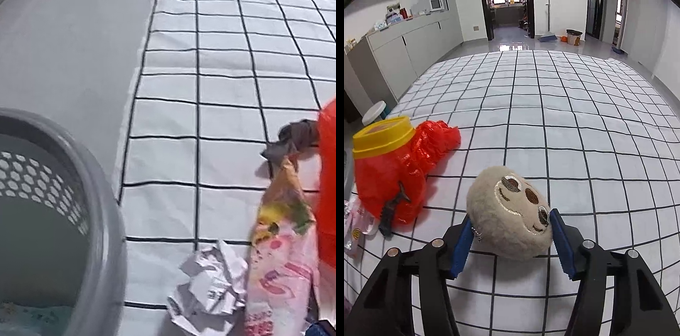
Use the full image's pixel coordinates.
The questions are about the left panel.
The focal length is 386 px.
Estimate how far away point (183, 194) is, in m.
0.228
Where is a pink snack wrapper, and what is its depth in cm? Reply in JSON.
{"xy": [276, 297], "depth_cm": 15.6}
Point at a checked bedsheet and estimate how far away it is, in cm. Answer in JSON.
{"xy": [276, 45], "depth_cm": 31.9}
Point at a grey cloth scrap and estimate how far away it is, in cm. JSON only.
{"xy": [295, 140], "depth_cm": 23.4}
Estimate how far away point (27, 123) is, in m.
0.249
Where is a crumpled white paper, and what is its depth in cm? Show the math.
Location: (210, 291)
Edges: (185, 281), (243, 305)
Span in pixels = √((243 − 185)² + (305 − 281)²) = 63 px
Actual span ≈ 2.9 cm
Distance from the camera = focal length × actual span ÷ span in pixels = 386 × 2.9 ÷ 63 = 17.8 cm
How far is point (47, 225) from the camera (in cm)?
33.3
